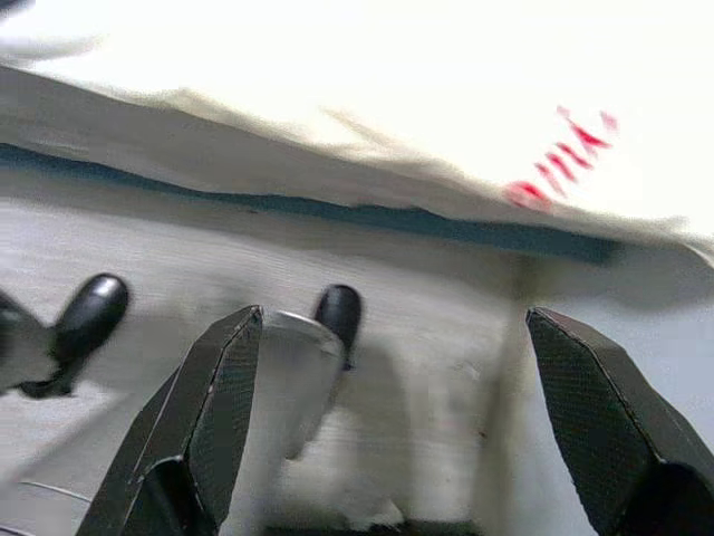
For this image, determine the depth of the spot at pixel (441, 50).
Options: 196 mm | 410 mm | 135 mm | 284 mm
284 mm
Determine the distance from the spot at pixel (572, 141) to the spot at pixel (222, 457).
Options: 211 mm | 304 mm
304 mm
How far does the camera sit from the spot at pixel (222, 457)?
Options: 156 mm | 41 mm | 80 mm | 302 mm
80 mm
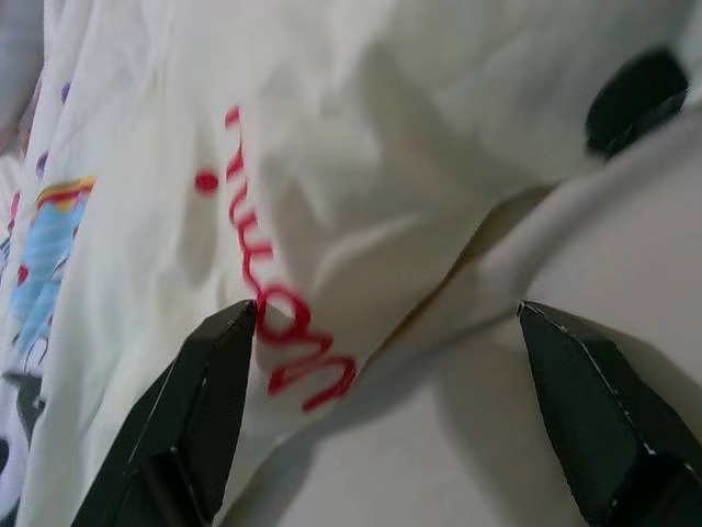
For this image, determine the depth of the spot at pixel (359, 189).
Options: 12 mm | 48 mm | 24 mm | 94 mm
94 mm
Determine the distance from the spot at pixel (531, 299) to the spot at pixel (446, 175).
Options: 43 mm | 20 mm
43 mm
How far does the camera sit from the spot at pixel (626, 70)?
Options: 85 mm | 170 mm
85 mm
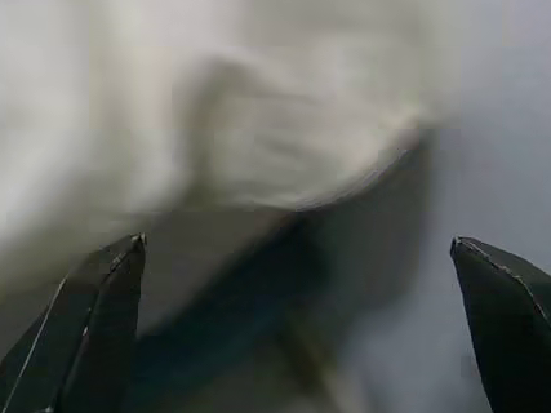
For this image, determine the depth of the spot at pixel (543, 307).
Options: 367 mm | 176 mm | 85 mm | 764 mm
85 mm
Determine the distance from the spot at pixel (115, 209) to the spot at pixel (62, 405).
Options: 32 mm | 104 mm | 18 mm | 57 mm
57 mm
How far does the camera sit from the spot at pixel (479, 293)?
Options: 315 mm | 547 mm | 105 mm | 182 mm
105 mm
